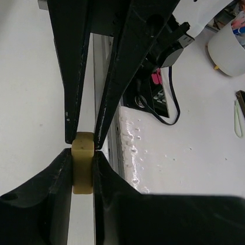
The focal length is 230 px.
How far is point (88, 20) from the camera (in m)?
0.102
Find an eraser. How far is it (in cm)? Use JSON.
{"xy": [82, 151], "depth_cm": 12.7}
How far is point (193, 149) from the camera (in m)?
0.474
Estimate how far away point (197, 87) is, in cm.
58.2
